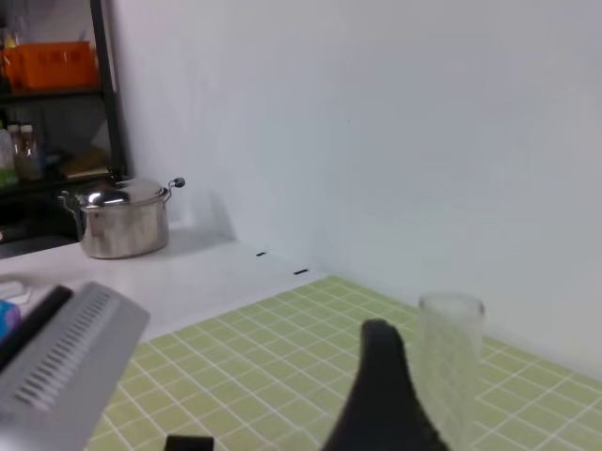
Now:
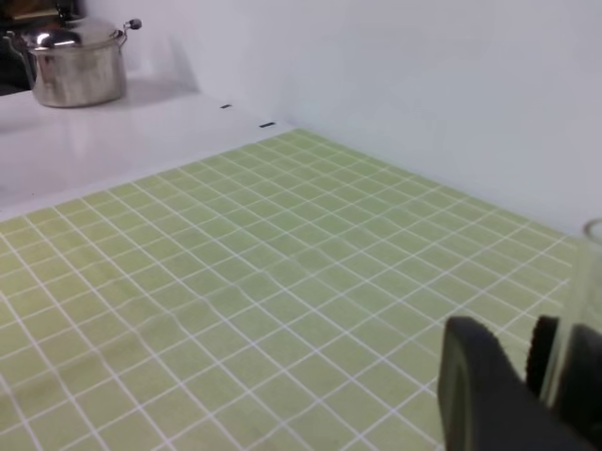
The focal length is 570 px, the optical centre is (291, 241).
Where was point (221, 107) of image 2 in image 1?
[257, 255]
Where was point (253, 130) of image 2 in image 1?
[287, 277]
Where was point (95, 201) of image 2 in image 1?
[136, 354]
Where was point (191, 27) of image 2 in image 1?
[230, 184]
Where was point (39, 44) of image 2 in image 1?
[91, 203]
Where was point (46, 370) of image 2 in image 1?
out of view
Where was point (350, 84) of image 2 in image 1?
[380, 235]
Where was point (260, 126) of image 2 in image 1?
[294, 273]
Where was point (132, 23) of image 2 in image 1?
[176, 181]
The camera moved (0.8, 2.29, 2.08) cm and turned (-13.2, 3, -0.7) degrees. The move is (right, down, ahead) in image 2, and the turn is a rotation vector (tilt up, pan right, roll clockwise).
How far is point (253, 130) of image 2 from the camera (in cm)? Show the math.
In image 1: (287, 277)
Lens distortion: small
With the camera's turn undone = (287, 277) rotated by (13.2, -3, 0.7) degrees = (257, 144)
Disparity in y = 144 - 130 = 14 px
Pixels from centre = 144 - 241 = -97 px
Depth = (focal length * move down - pixels from centre * move ahead) / disparity = (570 * 2.29 - (-97) * 2.08) / 14 = (1305.3 - (-201.76)) / 14 = 1507.06 / 14 = 107.6 cm
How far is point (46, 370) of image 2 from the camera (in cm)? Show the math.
In image 1: out of view, so can't triangulate
Depth ~ 51.4 cm
